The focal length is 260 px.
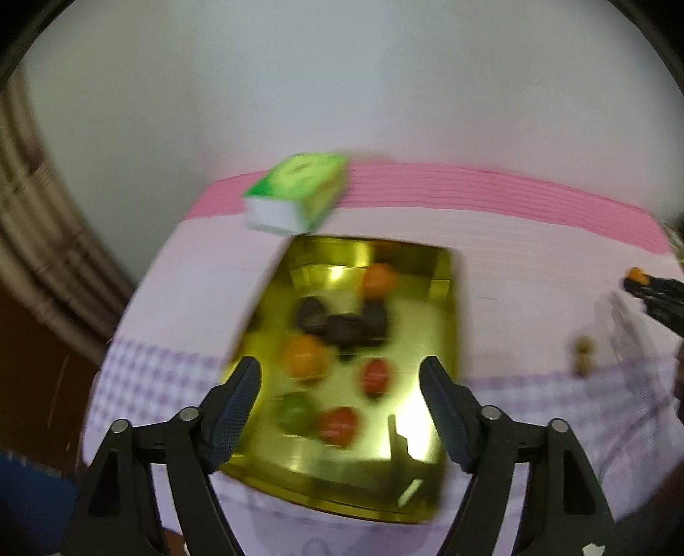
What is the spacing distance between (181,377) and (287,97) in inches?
18.16

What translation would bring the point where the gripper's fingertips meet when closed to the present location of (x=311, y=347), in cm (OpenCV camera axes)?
(-2.4, 1.2, 8.2)

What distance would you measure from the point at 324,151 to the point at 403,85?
0.198 m

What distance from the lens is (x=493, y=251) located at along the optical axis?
29.6 centimetres

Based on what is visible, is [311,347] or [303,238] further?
[303,238]

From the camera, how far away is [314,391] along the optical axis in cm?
21.9

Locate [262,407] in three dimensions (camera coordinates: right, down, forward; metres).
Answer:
(-0.070, 0.105, 0.213)

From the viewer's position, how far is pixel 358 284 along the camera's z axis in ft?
0.854

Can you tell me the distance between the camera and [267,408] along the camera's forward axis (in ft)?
0.697

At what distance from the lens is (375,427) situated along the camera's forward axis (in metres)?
0.194

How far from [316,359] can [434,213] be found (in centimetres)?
26.7

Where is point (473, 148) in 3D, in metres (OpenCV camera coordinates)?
(0.251, -0.269, 0.398)

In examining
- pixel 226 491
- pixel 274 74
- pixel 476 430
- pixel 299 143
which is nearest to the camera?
pixel 476 430

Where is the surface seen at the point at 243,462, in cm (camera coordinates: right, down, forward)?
(-8.4, 14.8, 18.2)

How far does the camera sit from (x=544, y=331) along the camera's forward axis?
22.0 centimetres

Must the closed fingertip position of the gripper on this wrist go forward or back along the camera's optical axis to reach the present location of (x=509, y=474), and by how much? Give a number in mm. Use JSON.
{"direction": "back", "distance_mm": 86}

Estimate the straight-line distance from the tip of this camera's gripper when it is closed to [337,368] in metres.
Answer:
0.106

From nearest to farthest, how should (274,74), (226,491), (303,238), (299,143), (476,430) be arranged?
(476,430), (226,491), (303,238), (274,74), (299,143)

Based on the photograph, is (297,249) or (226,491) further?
(297,249)

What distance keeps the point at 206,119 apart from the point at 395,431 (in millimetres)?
593

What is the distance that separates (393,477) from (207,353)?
0.710 ft

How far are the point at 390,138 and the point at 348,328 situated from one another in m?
0.376

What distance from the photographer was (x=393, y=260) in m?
0.274

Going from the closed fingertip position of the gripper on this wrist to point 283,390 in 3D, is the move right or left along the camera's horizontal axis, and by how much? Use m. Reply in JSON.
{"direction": "left", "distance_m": 0.051}

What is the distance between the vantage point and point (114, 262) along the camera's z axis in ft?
2.590

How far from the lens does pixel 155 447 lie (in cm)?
5.2

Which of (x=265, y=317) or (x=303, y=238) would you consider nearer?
(x=265, y=317)
